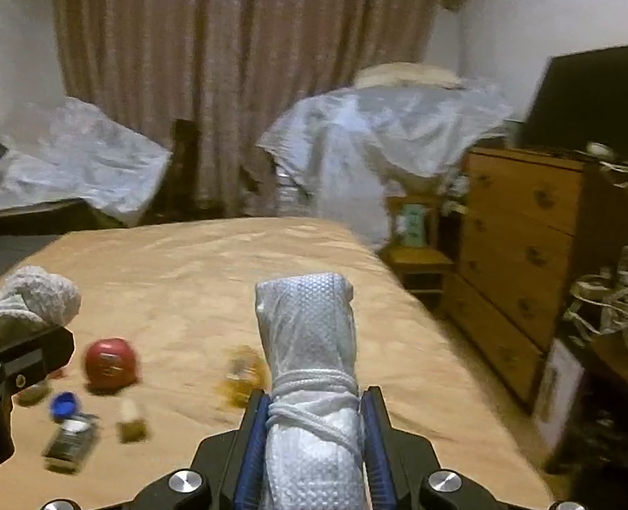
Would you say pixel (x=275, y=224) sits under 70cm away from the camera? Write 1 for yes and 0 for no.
0

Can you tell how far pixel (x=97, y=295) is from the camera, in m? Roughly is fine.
Roughly 0.84m from the viewpoint.

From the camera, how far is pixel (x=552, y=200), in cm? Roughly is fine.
Pixel (x=552, y=200) sits about 115cm away.

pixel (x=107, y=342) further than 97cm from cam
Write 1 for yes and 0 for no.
0

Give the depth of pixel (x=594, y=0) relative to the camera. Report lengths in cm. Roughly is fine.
The camera is 125cm from pixel (x=594, y=0).

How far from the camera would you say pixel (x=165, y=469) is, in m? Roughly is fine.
Around 0.37m.

